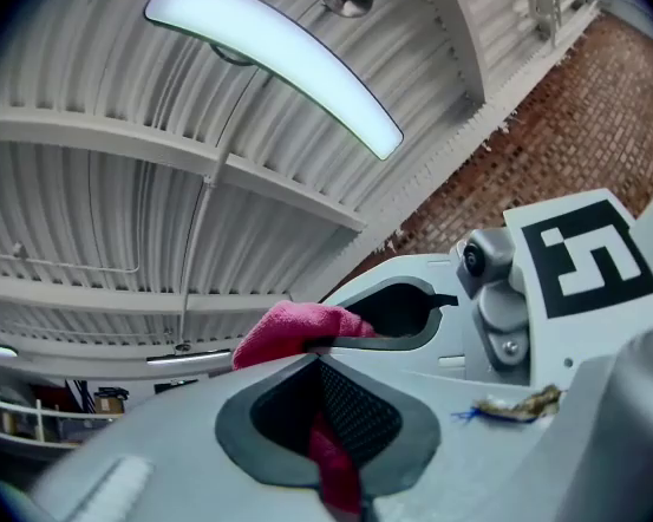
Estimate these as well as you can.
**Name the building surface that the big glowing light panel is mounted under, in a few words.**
Under the white corrugated ceiling

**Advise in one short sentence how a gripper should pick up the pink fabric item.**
Pinch a loose fold of it gently and lift slowly so it doesn't snag on the openings.

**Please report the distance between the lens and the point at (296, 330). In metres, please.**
0.10

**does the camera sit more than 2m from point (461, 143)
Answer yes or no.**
no

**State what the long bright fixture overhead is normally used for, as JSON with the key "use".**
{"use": "lighting the room"}

